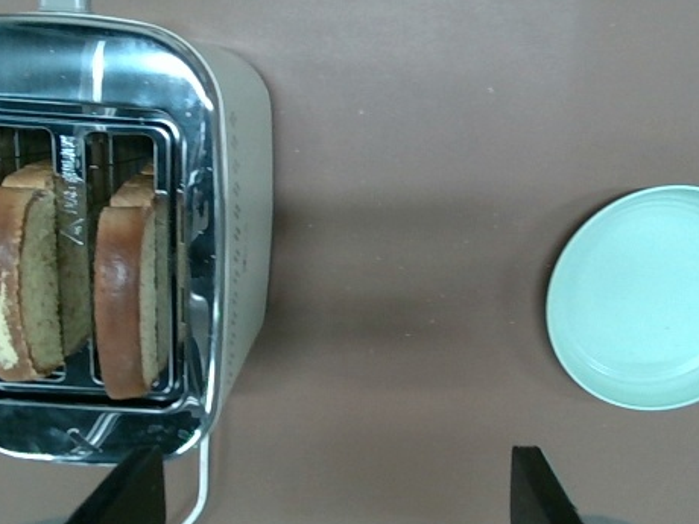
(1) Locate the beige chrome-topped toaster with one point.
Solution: 237,169
